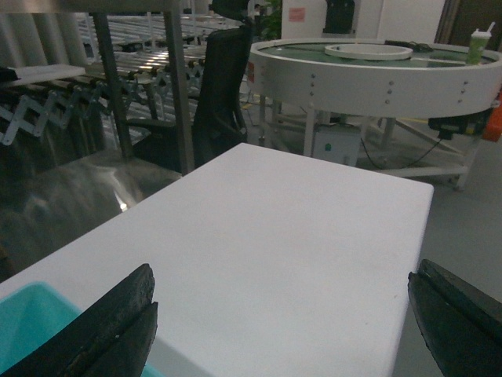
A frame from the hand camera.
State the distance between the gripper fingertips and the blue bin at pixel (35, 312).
Close to 31.1 cm.
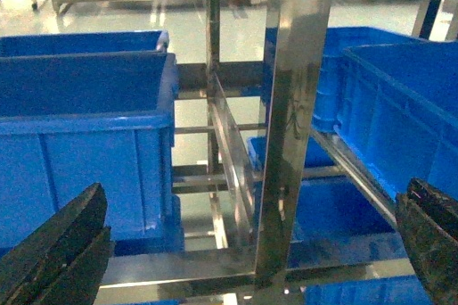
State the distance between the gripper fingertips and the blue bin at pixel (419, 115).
Close to 41.4 cm.
